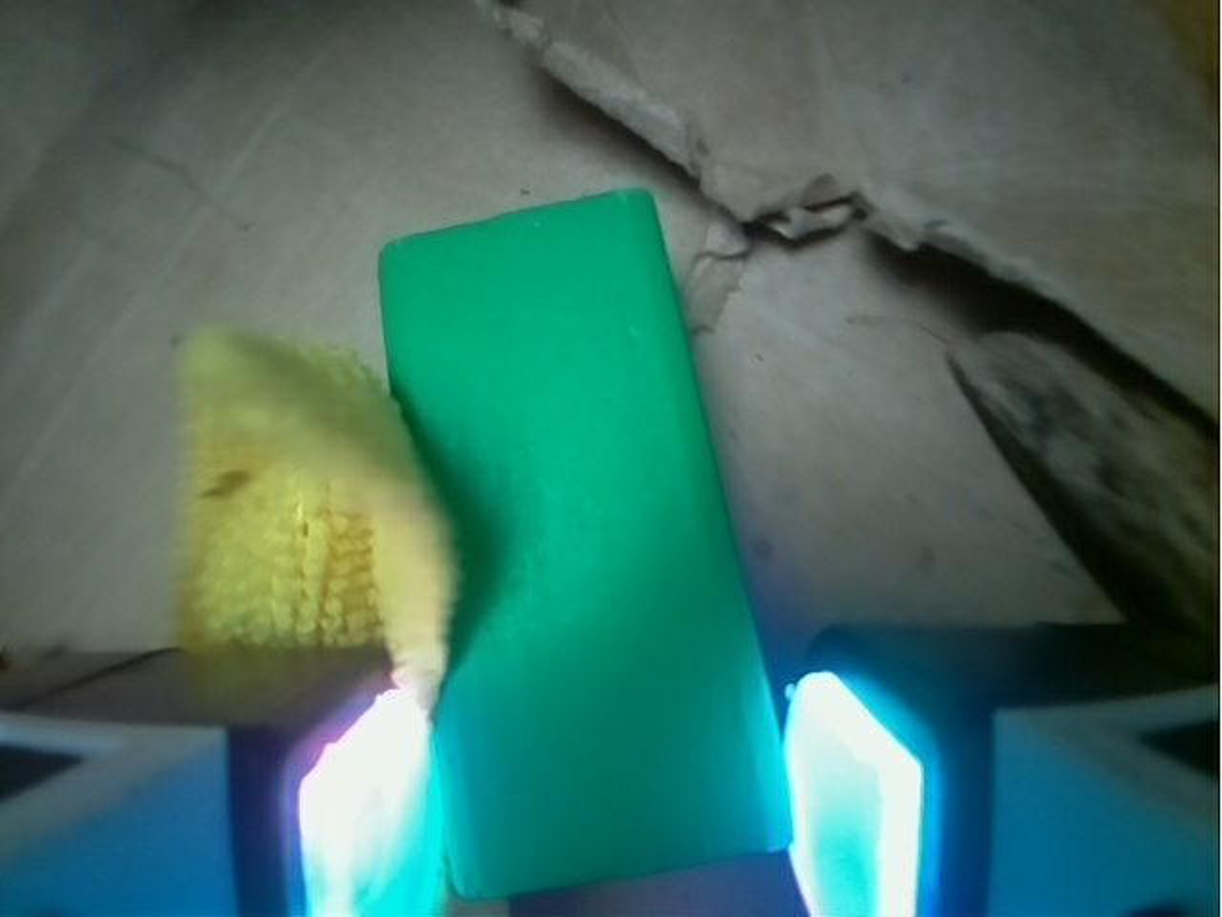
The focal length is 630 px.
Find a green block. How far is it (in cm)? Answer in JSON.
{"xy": [573, 554], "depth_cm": 6.2}
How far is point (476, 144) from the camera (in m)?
0.08
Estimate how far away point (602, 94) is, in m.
0.07
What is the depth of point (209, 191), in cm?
8.5
